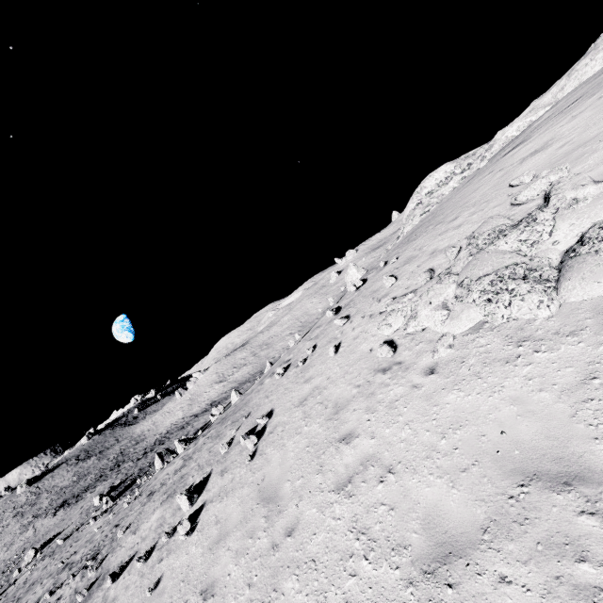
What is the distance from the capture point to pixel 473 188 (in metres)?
13.0

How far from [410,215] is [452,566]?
20073mm

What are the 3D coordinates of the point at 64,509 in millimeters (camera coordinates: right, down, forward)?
(-40255, 35293, 51219)

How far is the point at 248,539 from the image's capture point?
654 centimetres

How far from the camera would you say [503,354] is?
5.37 metres

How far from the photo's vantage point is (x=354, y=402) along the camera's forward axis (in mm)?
7555

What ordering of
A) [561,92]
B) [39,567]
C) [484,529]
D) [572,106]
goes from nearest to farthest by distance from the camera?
[484,529]
[572,106]
[561,92]
[39,567]

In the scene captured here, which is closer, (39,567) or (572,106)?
(572,106)

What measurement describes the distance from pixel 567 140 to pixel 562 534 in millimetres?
11326

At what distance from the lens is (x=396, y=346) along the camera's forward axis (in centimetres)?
808

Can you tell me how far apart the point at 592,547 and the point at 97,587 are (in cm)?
1466

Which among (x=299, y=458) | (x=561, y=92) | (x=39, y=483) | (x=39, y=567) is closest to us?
(x=299, y=458)

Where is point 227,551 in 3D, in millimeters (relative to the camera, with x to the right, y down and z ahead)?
(-1656, 5600, 6750)

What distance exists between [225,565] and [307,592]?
107 inches

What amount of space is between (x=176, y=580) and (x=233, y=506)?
1927mm

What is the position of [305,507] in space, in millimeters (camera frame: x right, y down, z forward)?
(84, 4100, 6004)

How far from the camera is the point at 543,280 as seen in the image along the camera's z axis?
5.72 meters

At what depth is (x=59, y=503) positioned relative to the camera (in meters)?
57.2

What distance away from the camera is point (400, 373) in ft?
23.1

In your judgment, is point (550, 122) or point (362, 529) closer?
point (362, 529)

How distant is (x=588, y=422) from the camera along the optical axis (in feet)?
12.3

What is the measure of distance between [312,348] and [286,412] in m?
3.24
